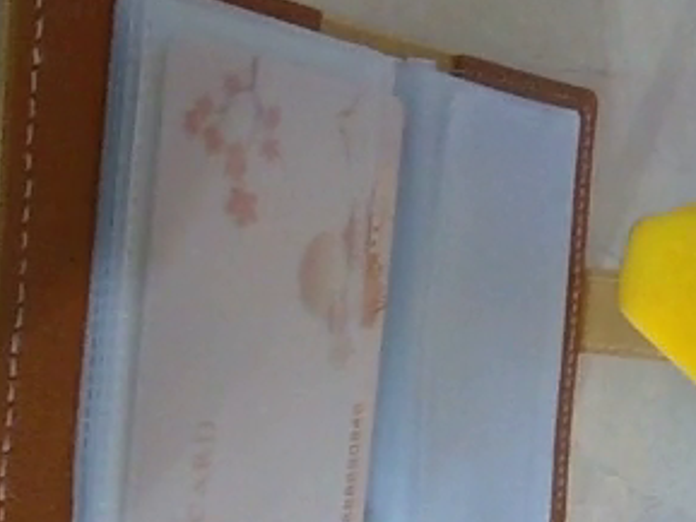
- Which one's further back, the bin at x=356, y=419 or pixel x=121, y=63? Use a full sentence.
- I'd need a view that shows the bin, and this one doesn't.
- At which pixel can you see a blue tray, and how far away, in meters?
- I can't find the blue tray in this picture.
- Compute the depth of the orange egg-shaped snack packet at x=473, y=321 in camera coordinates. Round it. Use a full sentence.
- This image doesn't seem to have an orange egg-shaped snack packet in it.
